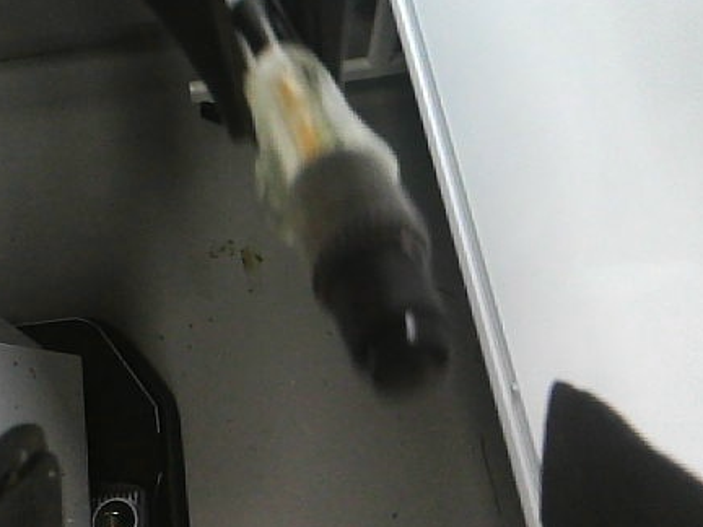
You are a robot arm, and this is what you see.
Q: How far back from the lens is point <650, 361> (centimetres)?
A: Roughly 37.7 centimetres.
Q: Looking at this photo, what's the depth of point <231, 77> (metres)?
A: Roughly 0.170 metres.
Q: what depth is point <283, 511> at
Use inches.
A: Roughly 40.8 inches.
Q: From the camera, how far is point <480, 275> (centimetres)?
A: Roughly 46.1 centimetres.
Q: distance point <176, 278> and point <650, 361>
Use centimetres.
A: Roughly 85.0 centimetres.
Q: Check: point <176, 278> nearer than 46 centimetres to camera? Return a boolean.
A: False
